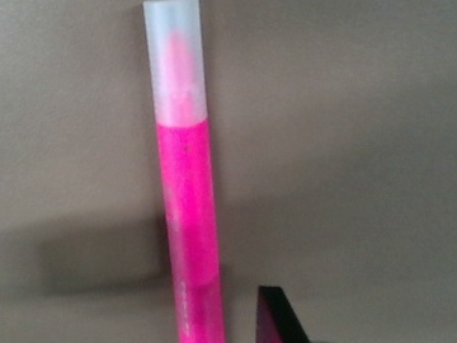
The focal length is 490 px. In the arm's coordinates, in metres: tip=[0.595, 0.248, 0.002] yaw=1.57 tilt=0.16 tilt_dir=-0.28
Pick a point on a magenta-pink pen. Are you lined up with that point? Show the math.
Magenta-pink pen: pixel (187, 211)
Going straight down, the gripper lands at: (131, 287)
Offset right in the picture ≈ 0.019 m
Offset up in the picture ≈ 0.035 m
Picture right, in the arm's axes = (cos(yaw), sin(yaw)) = (cos(1.57), sin(1.57)) = (0.001, 1.000)
Picture up, in the arm's axes = (-sin(yaw), cos(yaw)) = (-1.000, 0.001)
Move = offset right * picture right + offset up * picture up = 0.019 * (0.001, 1.000) + 0.035 * (-1.000, 0.001) = (-0.035, 0.019) m
Target = tip + move = (0.595, 0.248) + (-0.035, 0.019) = (0.560, 0.267) m
Distance to move = sqrt((-0.035)^2 + 0.019^2) = 0.040 m
Lined up (within 0.02 m)? 0.040 >= 0.02, so no
